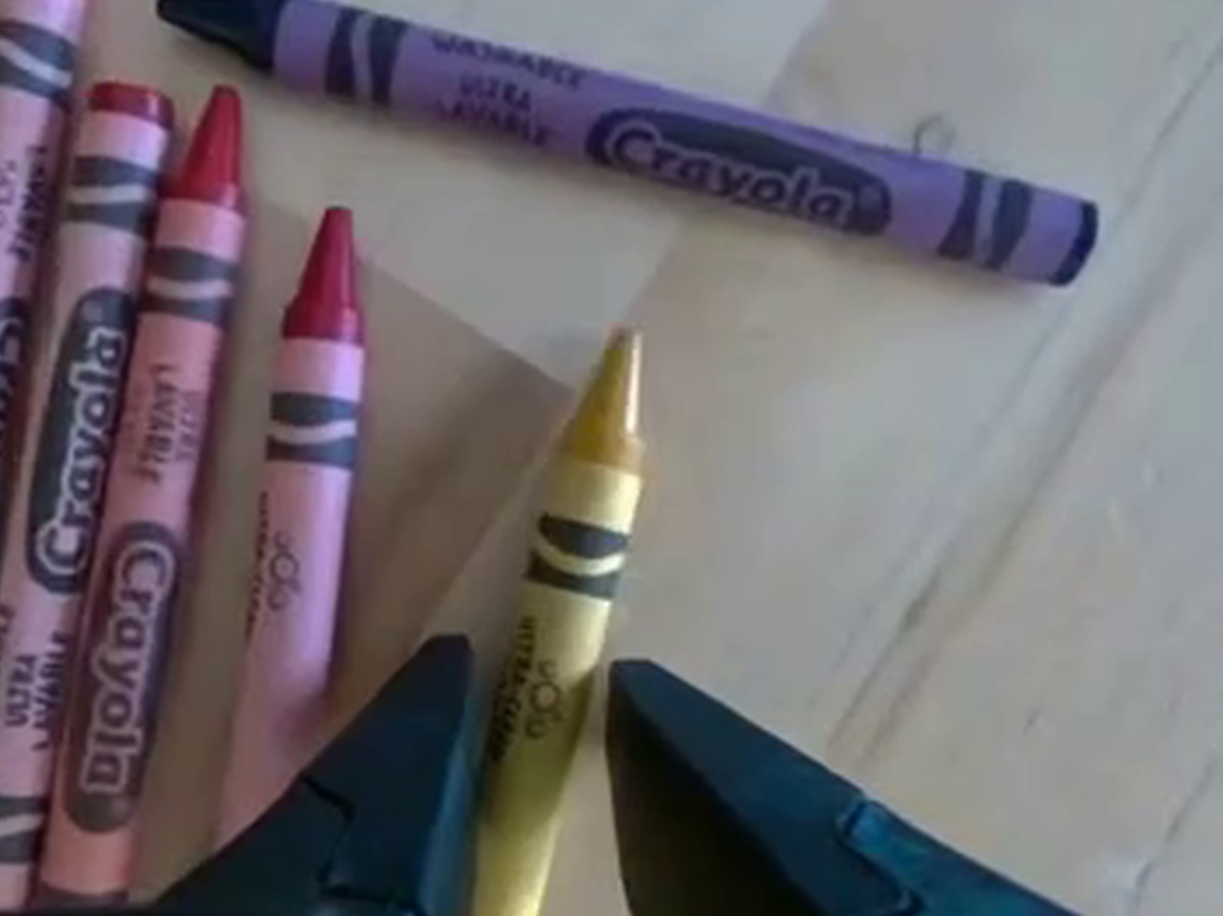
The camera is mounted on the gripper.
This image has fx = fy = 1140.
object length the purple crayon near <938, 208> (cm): 9.3
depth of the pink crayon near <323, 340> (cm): 10.7
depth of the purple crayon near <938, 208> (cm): 10.9
